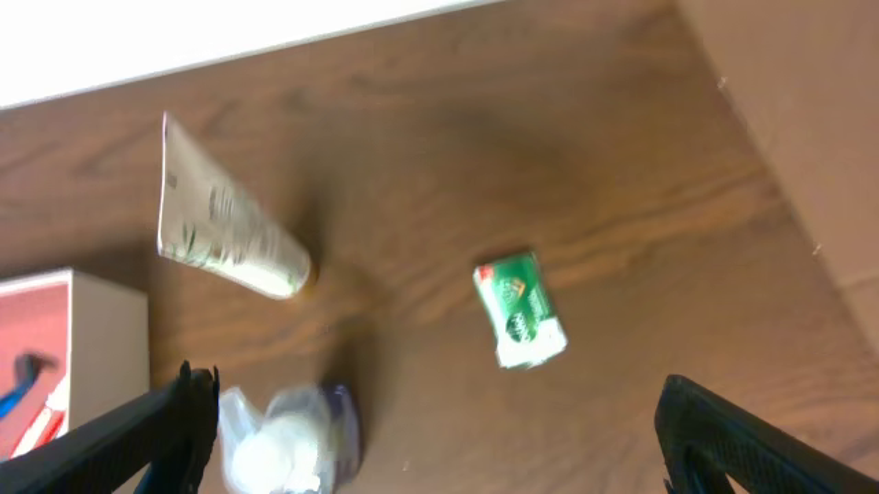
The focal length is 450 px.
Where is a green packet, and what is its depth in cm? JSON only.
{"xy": [529, 334], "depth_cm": 37.3}
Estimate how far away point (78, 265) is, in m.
0.437
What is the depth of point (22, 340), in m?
0.412
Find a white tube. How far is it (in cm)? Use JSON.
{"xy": [221, 238], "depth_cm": 26.5}
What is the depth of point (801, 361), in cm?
38.8
